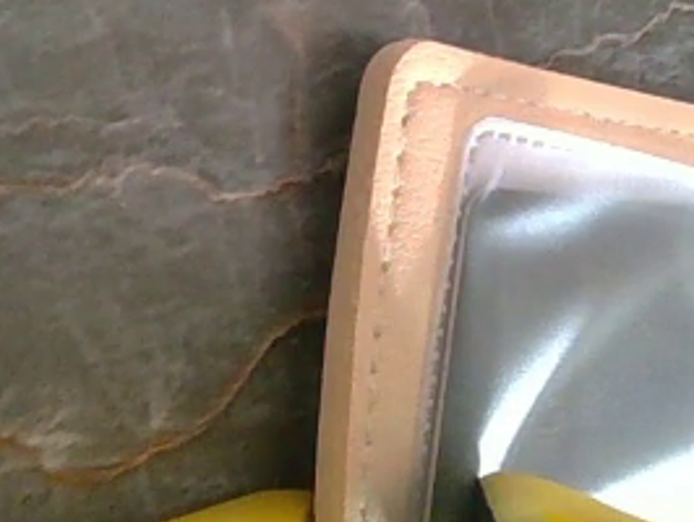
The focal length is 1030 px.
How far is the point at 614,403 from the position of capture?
4.33 inches

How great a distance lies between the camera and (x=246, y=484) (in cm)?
9.2

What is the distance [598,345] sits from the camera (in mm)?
107

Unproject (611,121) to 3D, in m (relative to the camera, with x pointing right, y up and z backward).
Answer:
(0.027, 0.014, -0.102)

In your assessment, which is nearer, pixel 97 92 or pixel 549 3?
pixel 97 92

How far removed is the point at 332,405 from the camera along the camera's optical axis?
0.09 m

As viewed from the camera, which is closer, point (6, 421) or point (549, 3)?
point (6, 421)

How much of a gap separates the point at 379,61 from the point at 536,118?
0.02m

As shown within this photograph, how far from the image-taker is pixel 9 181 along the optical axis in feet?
0.24

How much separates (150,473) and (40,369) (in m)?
0.01

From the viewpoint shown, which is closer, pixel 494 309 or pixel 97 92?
pixel 97 92

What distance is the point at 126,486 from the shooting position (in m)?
0.09

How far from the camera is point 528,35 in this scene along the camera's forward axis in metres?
0.10

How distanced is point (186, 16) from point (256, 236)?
0.063ft

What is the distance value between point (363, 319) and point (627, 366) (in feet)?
0.12

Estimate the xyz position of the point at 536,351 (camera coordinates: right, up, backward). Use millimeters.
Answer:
(19, -9, -102)

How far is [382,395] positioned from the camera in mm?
91

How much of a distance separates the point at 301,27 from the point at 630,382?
0.177 ft

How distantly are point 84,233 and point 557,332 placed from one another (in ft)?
0.16

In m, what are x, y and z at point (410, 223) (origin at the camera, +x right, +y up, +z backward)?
(0.006, 0.003, -0.089)

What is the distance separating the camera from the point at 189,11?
0.255 feet
